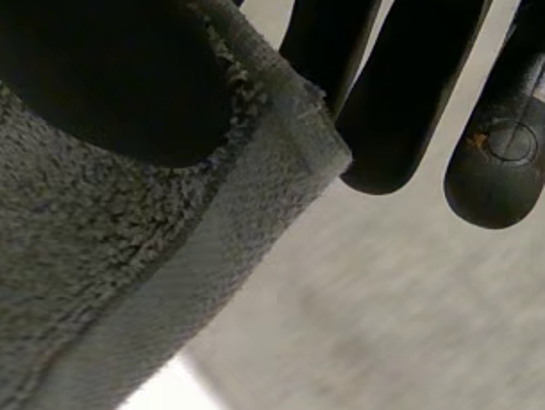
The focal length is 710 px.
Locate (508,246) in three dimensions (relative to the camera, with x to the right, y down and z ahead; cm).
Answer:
(22.9, 4.0, 68.4)

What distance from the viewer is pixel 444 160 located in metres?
0.691

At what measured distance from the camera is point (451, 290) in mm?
705

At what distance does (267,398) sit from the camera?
2.551ft

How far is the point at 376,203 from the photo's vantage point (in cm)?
71.6

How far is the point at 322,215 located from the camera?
73.4 centimetres

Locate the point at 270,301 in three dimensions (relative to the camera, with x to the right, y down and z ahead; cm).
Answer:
(-0.2, 10.4, 76.2)

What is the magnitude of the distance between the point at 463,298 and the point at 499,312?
0.037 metres

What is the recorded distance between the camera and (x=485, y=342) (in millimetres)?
702

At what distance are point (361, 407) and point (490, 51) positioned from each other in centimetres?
38.6

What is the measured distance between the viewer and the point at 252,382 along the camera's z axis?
780mm

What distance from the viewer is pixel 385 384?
0.738 m

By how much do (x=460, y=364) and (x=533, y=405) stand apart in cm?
8.0

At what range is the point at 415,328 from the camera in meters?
0.720

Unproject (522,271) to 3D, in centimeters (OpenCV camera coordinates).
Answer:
(24.2, 6.4, 68.3)
